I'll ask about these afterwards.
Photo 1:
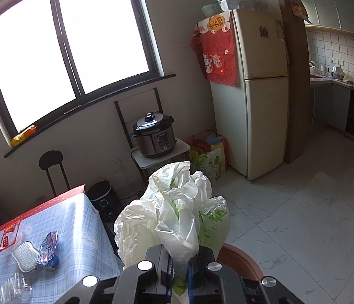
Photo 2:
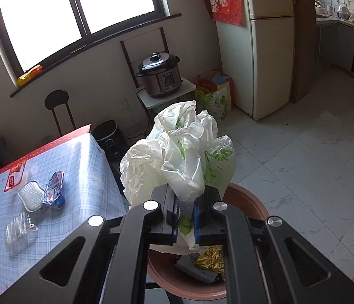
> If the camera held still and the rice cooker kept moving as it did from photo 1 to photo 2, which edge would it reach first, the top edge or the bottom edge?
The top edge.
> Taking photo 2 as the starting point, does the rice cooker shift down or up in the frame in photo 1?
Down.
